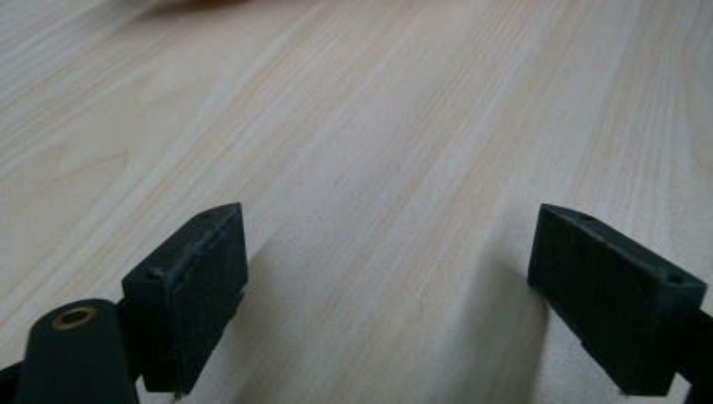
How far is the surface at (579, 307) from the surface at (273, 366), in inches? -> Roughly 2.8 inches
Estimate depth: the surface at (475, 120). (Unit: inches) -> Roughly 5.2 inches
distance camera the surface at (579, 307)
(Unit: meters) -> Roughly 0.067 meters
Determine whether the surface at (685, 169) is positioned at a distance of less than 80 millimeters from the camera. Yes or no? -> No
